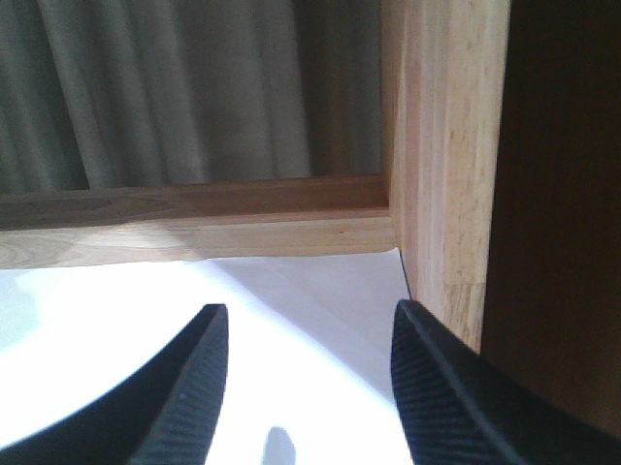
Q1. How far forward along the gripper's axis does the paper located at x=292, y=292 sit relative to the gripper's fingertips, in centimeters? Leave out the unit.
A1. 16.0

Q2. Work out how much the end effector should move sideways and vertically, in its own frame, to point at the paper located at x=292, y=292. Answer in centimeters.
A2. left by 0.9, down by 7.9

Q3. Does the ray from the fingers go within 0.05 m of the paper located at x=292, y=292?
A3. Nope

